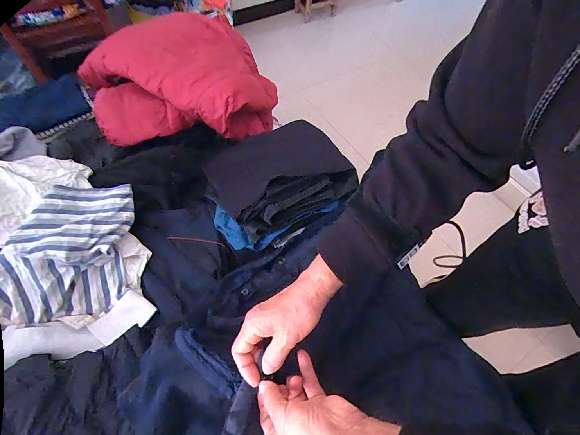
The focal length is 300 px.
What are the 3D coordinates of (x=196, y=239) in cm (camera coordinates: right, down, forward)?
(-20.6, 4.9, 65.3)

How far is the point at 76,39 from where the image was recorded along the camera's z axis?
1240mm

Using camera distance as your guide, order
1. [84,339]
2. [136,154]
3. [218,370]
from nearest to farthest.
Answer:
[218,370] < [84,339] < [136,154]

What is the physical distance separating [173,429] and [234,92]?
679 millimetres

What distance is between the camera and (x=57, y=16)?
3.615 ft

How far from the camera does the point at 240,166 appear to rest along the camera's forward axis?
641 mm

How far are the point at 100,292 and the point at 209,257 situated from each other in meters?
0.21

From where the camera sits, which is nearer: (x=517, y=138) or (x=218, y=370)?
(x=517, y=138)

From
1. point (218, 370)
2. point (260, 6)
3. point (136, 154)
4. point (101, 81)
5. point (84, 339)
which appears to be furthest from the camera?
point (260, 6)

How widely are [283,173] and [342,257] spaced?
20.7cm

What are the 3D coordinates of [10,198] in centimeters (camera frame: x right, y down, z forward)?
(-52.7, -3.5, 55.5)

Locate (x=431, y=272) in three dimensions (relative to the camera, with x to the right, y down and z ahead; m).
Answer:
(0.357, 0.139, 0.753)

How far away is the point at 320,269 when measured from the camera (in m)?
0.34

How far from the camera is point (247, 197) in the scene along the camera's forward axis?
571mm

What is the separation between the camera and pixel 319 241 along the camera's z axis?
1.913ft

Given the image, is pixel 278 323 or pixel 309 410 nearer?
pixel 309 410

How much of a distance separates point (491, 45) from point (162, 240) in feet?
2.08

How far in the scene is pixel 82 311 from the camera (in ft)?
1.83

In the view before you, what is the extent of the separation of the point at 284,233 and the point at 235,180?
0.15 m

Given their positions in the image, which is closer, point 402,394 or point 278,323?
point 278,323

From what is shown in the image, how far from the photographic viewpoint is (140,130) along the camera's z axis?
0.71m

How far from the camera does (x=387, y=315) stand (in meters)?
0.60

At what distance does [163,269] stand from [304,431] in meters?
0.46
